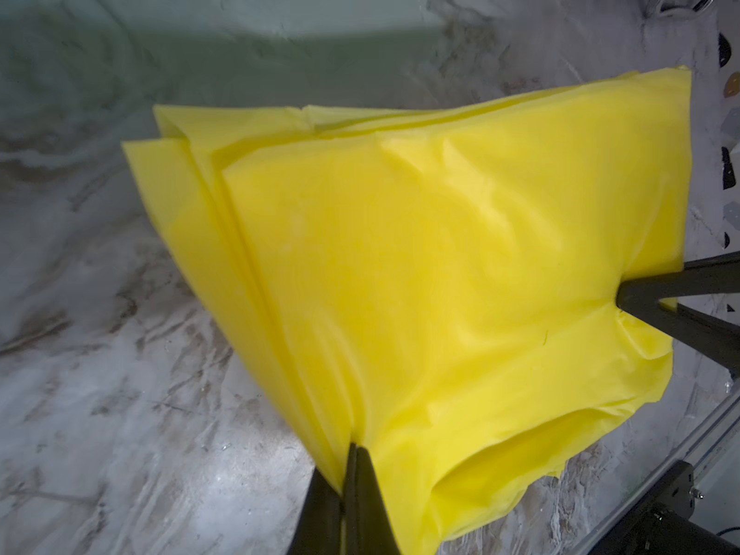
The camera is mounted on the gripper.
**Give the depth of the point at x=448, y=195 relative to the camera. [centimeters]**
13 centimetres

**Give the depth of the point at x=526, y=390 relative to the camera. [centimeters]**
17 centimetres

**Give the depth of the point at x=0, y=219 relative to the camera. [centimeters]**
11 centimetres

